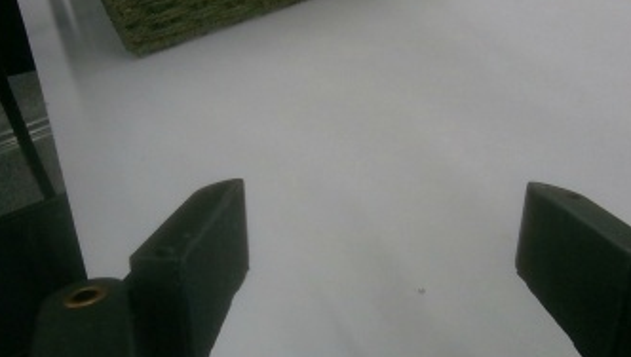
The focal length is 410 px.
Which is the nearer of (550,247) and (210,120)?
(550,247)

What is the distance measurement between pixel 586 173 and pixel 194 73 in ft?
0.90

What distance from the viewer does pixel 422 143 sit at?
0.847 feet

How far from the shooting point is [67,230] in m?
0.33

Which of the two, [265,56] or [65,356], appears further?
[265,56]

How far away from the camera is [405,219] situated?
0.23 metres

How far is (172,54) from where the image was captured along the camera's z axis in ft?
1.08

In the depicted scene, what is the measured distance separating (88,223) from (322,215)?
0.13 meters

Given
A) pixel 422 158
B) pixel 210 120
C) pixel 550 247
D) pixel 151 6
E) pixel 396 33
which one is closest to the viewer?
pixel 550 247

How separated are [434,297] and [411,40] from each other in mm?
212

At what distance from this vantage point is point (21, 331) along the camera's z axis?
0.24m

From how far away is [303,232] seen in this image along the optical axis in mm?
226

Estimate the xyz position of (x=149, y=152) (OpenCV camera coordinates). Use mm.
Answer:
(-104, -16, 269)

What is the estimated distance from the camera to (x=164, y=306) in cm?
6.9

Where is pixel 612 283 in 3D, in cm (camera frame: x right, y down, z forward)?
(5.2, 1.8, 6.8)

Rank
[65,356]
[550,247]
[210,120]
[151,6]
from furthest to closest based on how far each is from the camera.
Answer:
[151,6] > [210,120] > [550,247] > [65,356]

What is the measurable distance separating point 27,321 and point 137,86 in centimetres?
16.5

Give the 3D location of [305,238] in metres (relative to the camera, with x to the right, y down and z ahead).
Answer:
(-0.005, 0.032, 0.223)

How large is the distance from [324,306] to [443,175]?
0.345 ft

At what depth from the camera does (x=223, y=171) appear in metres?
0.26

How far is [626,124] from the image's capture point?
0.26 meters

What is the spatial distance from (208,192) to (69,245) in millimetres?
268

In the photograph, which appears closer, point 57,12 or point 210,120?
point 210,120
